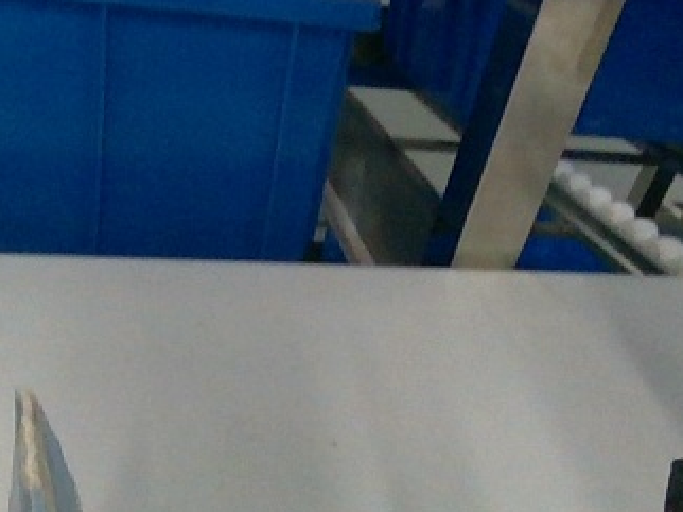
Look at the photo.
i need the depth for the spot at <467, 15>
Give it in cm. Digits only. 89.8
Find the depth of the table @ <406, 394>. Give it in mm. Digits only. 392
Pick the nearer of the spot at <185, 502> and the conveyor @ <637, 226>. spot at <185, 502>
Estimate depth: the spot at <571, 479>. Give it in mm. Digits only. 370
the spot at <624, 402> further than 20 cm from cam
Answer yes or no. yes
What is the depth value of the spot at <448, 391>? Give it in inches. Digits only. 15.7
